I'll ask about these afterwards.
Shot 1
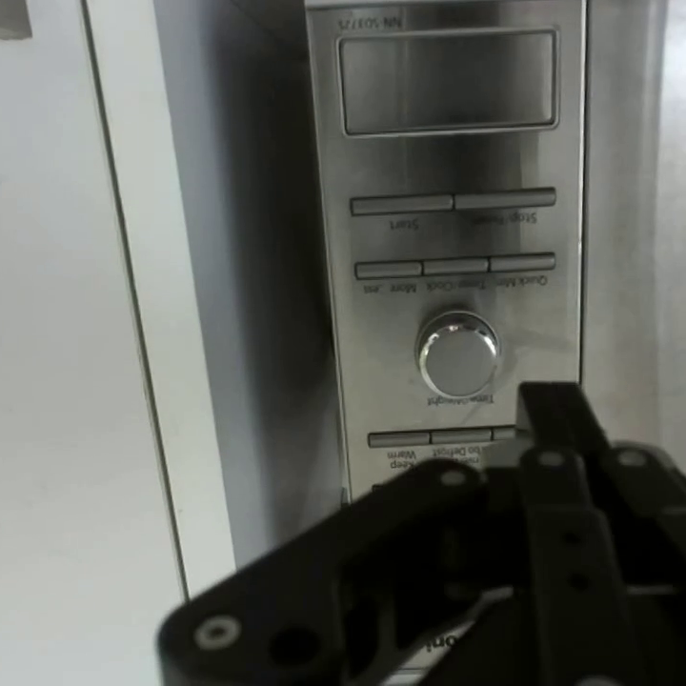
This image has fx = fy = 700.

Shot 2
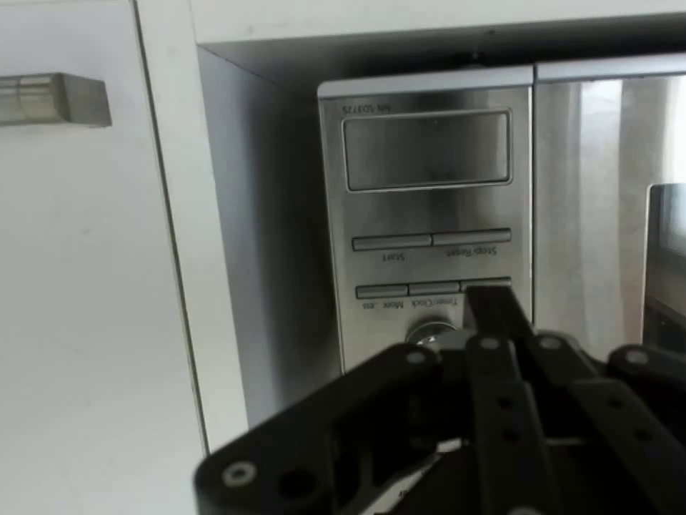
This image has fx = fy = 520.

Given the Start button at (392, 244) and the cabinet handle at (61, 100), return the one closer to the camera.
The cabinet handle.
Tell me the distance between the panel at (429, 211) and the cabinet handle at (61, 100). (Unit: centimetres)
13.6 centimetres.
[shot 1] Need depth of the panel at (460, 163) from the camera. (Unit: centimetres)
22.5 centimetres.
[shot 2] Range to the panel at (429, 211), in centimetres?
21.9 centimetres.
